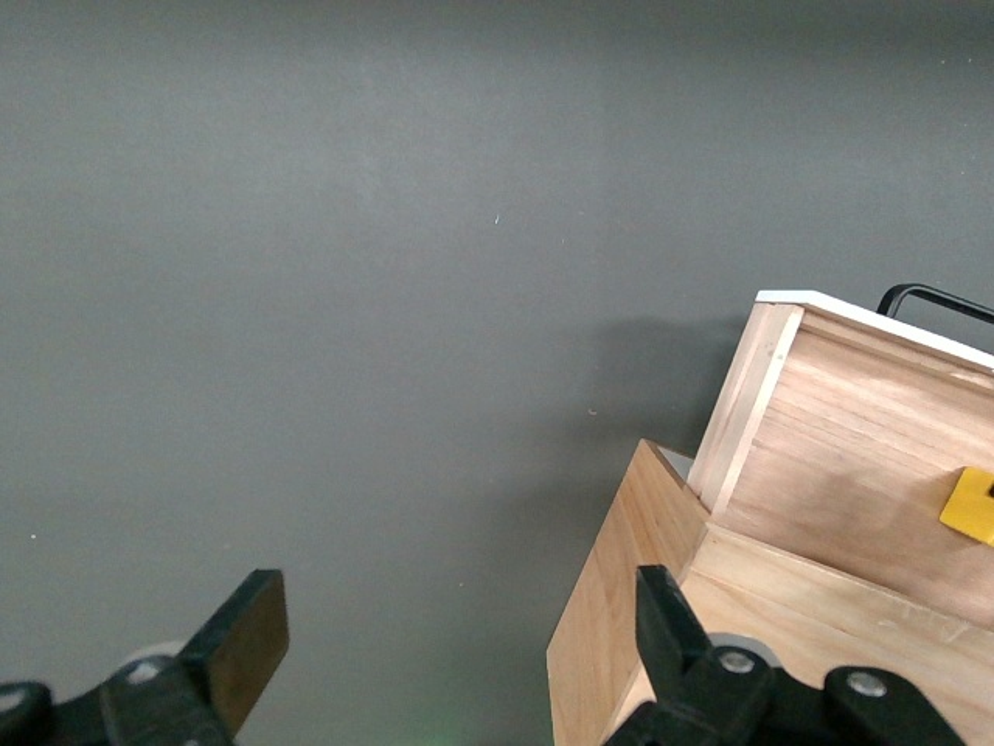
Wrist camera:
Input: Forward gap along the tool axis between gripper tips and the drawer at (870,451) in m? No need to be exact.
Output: 0.31 m
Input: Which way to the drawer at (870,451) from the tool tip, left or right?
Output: Right
